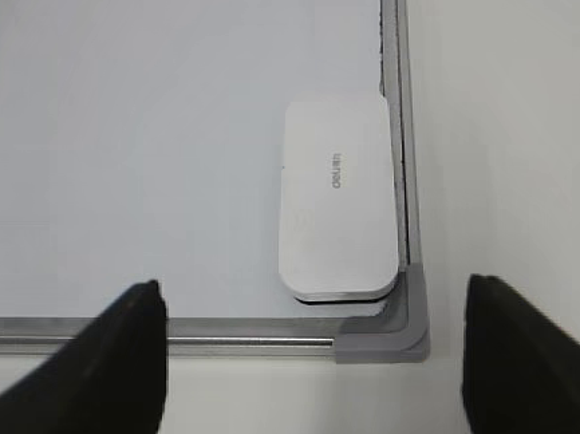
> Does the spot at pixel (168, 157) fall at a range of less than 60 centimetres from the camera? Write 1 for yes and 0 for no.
1
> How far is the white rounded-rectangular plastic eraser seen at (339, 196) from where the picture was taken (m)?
About 0.360 metres
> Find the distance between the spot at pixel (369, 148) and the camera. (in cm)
About 38.0 centimetres
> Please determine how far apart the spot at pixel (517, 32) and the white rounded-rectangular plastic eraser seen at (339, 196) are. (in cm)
About 19.5 centimetres
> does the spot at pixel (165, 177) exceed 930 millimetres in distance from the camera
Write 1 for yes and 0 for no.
0
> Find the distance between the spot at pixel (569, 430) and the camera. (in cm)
About 7.9 centimetres
